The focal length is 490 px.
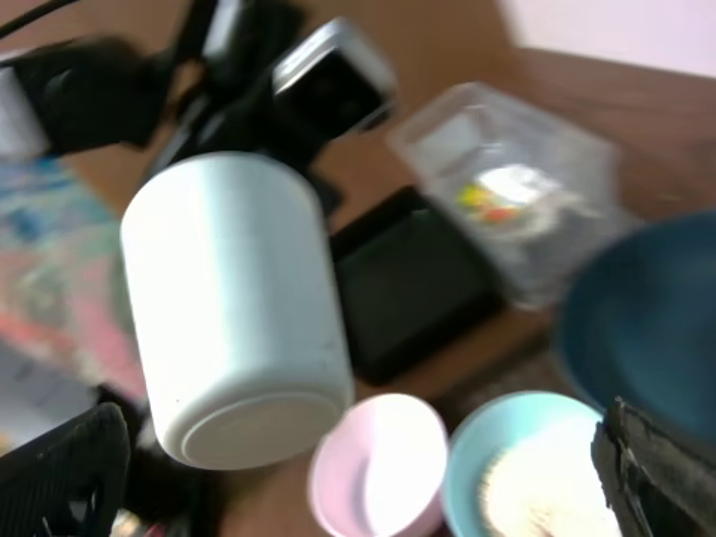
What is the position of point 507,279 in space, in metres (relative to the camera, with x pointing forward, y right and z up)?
(0.483, 0.149, -0.011)

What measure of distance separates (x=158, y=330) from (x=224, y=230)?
36 millimetres

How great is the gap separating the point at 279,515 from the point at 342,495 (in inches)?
3.27

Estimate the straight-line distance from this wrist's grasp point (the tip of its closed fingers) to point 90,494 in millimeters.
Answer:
47

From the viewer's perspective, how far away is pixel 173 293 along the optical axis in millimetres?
144

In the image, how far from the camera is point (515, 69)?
0.86 m

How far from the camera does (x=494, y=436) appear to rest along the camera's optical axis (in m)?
0.36

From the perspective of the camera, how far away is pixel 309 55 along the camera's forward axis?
0.23 metres

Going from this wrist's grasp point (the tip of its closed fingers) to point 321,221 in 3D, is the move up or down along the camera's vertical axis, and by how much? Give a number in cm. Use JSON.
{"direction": "up", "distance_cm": 5.2}

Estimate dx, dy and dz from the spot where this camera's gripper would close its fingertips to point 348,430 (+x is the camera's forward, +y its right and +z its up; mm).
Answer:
(325, -7, -106)

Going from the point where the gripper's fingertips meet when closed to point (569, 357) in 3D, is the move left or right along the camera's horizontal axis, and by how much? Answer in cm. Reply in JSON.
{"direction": "right", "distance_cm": 16.0}

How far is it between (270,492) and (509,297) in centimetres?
30.5

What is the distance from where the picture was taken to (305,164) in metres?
0.26

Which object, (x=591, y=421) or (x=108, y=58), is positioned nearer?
(x=108, y=58)

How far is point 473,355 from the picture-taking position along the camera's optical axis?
460 mm

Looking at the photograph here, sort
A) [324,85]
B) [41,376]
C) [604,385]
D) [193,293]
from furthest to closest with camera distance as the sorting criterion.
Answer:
1. [41,376]
2. [604,385]
3. [324,85]
4. [193,293]

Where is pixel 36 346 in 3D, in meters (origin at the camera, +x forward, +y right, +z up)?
(1.001, -0.674, -0.164)

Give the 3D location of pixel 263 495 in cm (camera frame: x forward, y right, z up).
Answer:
(47.8, -9.4, -22.5)

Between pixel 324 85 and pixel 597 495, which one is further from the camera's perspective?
pixel 597 495

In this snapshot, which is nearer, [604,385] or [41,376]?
[604,385]

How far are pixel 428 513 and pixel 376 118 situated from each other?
265mm

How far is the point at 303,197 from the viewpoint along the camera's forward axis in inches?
6.95

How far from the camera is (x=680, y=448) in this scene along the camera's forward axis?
0.243ft

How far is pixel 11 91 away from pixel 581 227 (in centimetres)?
47.9

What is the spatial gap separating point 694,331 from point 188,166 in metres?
0.38

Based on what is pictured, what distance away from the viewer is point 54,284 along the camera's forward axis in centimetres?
94.8

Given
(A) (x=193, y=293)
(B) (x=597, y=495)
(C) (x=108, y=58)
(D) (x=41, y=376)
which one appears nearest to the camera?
(A) (x=193, y=293)
